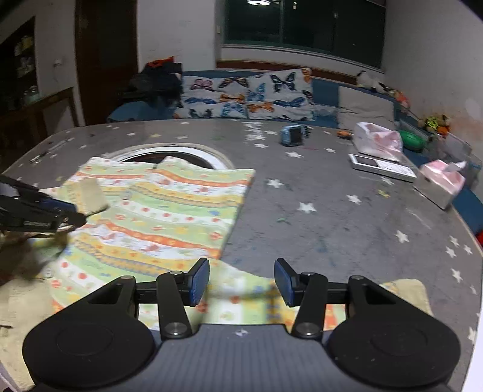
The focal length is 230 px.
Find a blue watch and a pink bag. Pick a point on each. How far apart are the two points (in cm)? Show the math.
Blue watch: at (293, 136), depth ≈ 44.3 cm
Pink bag: at (377, 139), depth ≈ 42.0 cm
Offset in the image plane ≈ 19.8 cm
Depth offset = 44.3 − 42.0 = 2.3 cm
Straight-line distance = √(offset in the image plane² + depth offset²) = √(19.8² + 2.3²) = 19.9 cm
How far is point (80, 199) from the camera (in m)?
0.29
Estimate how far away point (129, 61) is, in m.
1.71
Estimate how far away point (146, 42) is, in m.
1.57
